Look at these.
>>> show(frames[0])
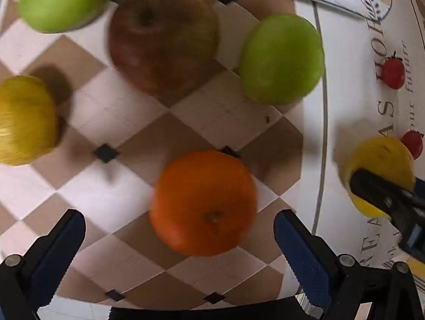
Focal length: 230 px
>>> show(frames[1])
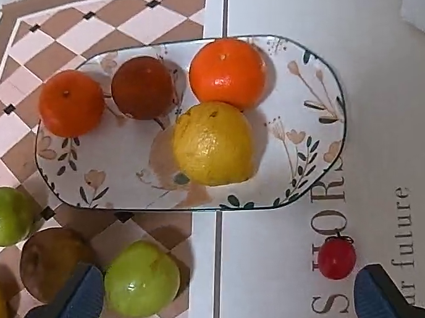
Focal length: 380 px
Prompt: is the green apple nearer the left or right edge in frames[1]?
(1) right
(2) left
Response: (2)

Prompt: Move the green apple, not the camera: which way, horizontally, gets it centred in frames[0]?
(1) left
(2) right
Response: (1)

